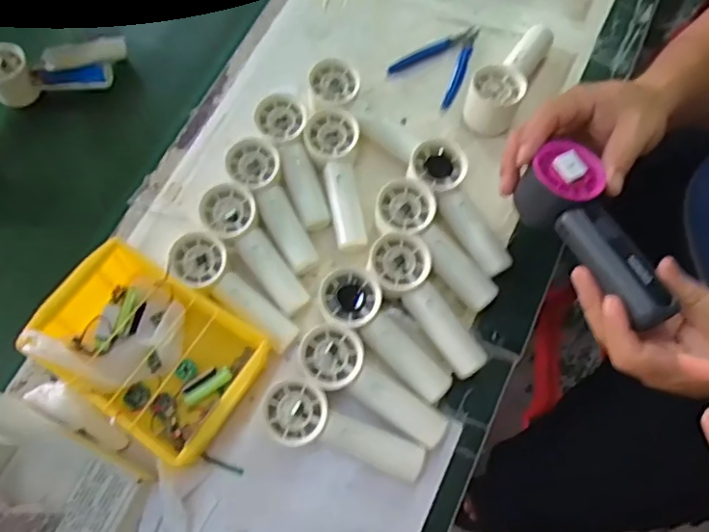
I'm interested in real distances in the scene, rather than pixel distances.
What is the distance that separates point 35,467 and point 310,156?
38.4 centimetres

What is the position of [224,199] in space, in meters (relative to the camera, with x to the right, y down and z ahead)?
(-0.132, -0.067, 0.545)

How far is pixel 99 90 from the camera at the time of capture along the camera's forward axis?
689 millimetres

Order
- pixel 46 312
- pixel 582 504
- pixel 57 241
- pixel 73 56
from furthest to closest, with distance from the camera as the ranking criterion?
pixel 582 504 > pixel 57 241 > pixel 73 56 > pixel 46 312

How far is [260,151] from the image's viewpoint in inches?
22.31

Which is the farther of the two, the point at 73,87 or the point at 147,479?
the point at 73,87

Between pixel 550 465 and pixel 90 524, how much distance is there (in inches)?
34.66

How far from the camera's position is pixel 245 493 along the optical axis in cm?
48.2

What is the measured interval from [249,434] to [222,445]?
0.026m

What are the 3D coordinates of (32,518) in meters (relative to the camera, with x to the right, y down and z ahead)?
(-0.254, 0.199, 0.417)

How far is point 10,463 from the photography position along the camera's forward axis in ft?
1.482

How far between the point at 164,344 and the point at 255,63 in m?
0.371

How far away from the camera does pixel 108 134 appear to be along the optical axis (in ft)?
2.365

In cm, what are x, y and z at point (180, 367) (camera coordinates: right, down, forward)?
(-16.6, 9.7, 51.1)

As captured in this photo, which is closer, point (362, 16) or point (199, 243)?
point (199, 243)

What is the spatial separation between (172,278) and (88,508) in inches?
8.19

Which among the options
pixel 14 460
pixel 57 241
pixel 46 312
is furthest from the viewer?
pixel 57 241

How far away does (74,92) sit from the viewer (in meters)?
0.679

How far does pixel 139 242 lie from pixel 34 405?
7.49 inches

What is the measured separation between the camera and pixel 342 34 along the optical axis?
0.688 metres

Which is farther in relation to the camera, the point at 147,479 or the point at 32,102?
the point at 32,102

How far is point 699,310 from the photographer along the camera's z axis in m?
0.410

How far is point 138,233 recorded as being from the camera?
583 mm
